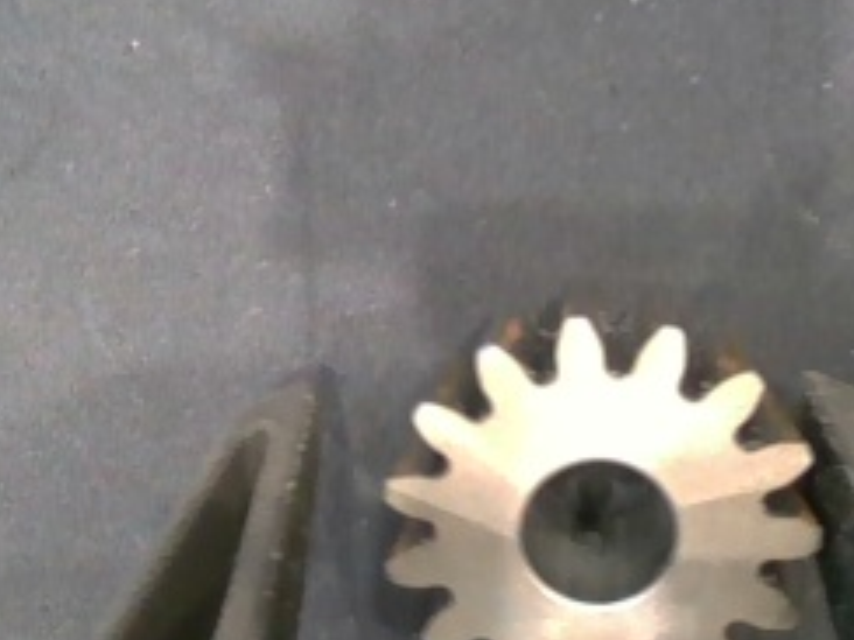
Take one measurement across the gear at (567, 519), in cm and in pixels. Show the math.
Actual size ≈ 3.5 cm
Opposite edges: (419, 526), (772, 510)
Apparent size = sqrt((772 - 419)^2 + (526 - 510)^2) = 353 px
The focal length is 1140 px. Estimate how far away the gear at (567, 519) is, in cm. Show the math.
Distance from the camera = focal length * actual size / apparent size = 1140 * 3.5 / 353 = 11.3 cm
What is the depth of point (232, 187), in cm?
12.8
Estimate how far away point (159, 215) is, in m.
0.130
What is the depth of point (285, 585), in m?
0.095
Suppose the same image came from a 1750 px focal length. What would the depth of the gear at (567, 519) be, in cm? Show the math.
Distance from the camera = focal length * actual size / apparent size = 1750 * 3.5 / 353 = 17.4 cm
